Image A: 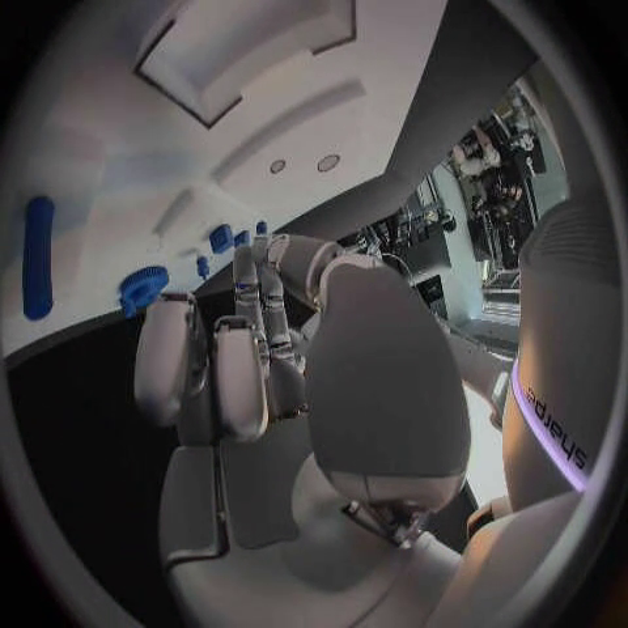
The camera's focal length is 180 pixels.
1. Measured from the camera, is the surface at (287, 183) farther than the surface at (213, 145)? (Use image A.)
Yes
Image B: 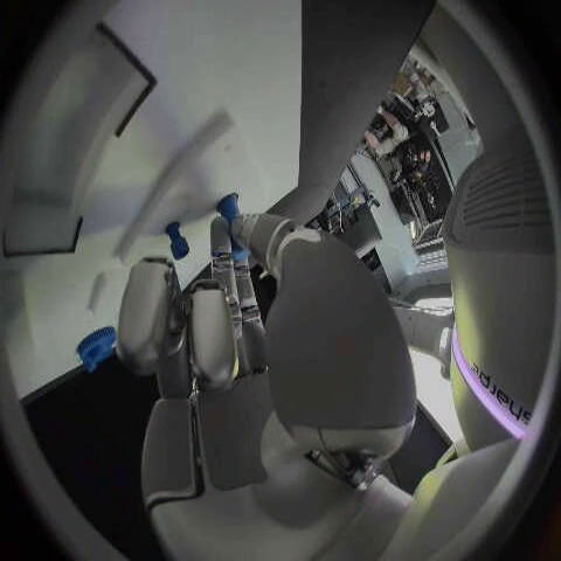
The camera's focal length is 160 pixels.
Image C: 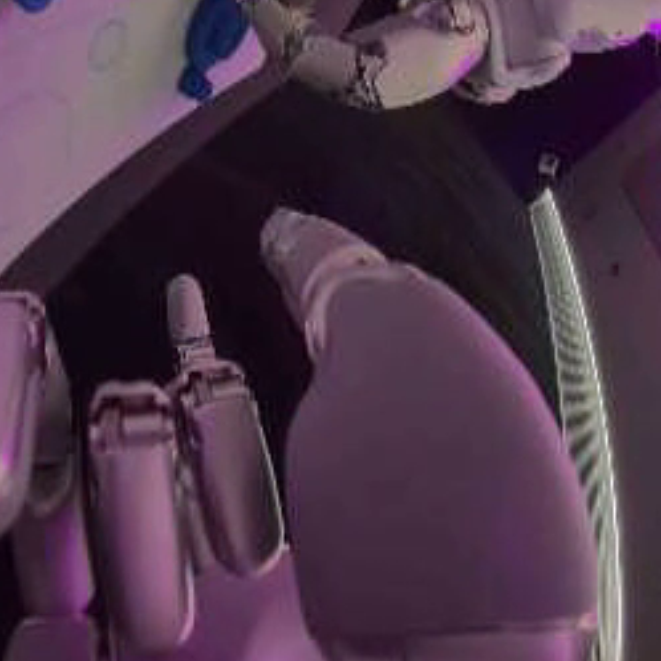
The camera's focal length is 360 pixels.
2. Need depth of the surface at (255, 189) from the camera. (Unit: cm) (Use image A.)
Relative to the camera, the surface at (255, 189) sits at a depth of 13.0 centimetres.
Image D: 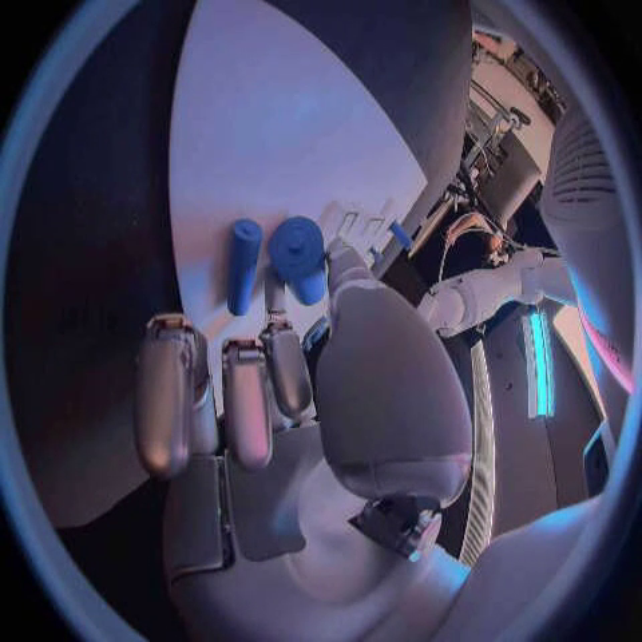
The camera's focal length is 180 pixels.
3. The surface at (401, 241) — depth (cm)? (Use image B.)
Along the camera's viewing axis, the surface at (401, 241) is 247.7 centimetres out.
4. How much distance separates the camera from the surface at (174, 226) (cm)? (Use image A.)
The z-distance from the camera to the surface at (174, 226) is 11.5 centimetres.
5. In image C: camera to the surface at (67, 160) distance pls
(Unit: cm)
In camera coordinates, the surface at (67, 160) has a depth of 15.6 centimetres.
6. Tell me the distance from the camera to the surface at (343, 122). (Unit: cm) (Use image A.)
The distance from the camera to the surface at (343, 122) is 9.7 centimetres.
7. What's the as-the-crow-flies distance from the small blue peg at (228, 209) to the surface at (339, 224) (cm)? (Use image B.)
The distance from the small blue peg at (228, 209) to the surface at (339, 224) is 141.6 centimetres.
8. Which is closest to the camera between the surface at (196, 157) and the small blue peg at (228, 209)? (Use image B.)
Between the small blue peg at (228, 209) and the surface at (196, 157), the nearer to the camera turns out to be the surface at (196, 157).
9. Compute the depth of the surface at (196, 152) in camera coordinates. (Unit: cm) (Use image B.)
The scene depth at the surface at (196, 152) is 7.0 centimetres.
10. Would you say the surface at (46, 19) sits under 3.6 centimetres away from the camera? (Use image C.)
No
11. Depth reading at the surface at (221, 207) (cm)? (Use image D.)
The range from the camera to the surface at (221, 207) is 6.9 centimetres.
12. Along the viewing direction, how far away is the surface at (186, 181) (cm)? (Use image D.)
The distance from the camera to the surface at (186, 181) is 4.9 centimetres.
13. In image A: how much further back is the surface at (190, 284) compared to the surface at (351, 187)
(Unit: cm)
Depth-wise, the surface at (190, 284) exceeds the surface at (351, 187) by 4.8 centimetres.
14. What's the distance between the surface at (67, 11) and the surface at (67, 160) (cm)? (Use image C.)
Measured in 3D, the distance from the surface at (67, 11) to the surface at (67, 160) is 7.8 centimetres.
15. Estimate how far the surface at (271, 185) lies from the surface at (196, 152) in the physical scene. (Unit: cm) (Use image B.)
The straight-line distance between the surface at (196, 152) and the surface at (271, 185) is 10.8 centimetres.
